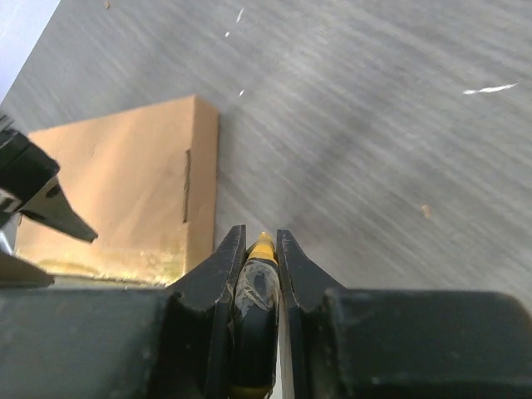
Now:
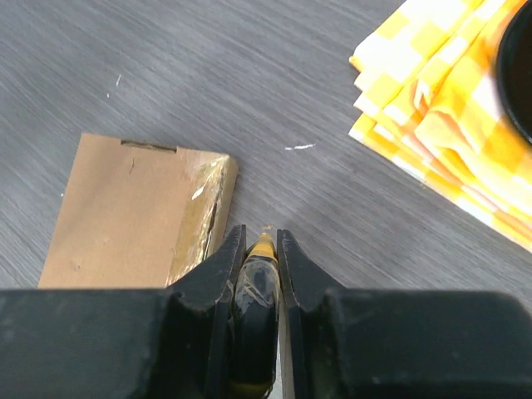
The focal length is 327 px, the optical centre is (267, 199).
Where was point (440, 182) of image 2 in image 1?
out of view
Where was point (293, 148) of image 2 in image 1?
[477, 91]
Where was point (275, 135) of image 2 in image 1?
[450, 73]
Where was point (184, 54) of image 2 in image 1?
out of view
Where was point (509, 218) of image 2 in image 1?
out of view
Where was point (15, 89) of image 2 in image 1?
[132, 34]
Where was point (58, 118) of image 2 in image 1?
[173, 63]
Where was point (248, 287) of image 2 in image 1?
moved
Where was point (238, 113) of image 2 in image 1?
[394, 46]
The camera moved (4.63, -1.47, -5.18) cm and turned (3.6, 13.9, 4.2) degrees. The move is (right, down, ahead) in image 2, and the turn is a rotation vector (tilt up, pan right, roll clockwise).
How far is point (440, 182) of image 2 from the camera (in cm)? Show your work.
In image 1: out of view, so can't triangulate
Depth ≈ 22.9 cm
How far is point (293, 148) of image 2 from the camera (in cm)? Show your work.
In image 1: (477, 91)
Lens distortion: small
Corrected for the turn = (477, 91) rotated by (-3.6, -13.9, -4.2) degrees = (369, 113)
Shift in x = 369 − 293 = 76 px
Pixels from centre = 369 − 267 = 102 px
Depth = (focal length × move right − pixels from centre × move ahead) ÷ shift = (327 × 4.63 − 102 × (-5.18)) ÷ 76 = (1514.01 − (-528.36)) ÷ 76 = 2042.37 ÷ 76 = 26.9 cm
